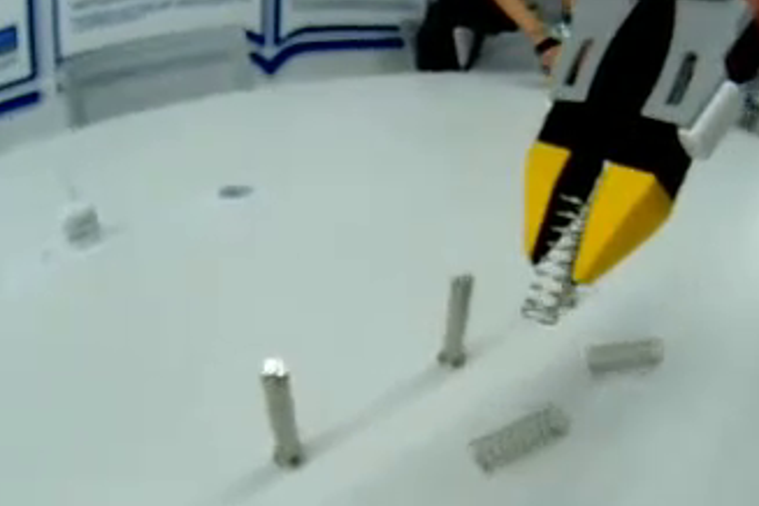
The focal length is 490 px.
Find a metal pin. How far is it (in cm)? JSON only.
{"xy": [275, 372], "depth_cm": 19.0}
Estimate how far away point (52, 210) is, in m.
0.423
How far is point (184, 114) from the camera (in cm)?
77.7
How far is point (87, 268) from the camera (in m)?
0.337
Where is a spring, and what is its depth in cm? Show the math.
Location: (553, 295)
Edge pixels: (543, 323), (585, 200)
Size in the image = √((585 - 543)² + (323 - 200)²) = 130 px
Real size ≈ 5.2 cm
Depth = focal length × real size / size in the image = 490 × 5.2 / 130 = 19.6 cm
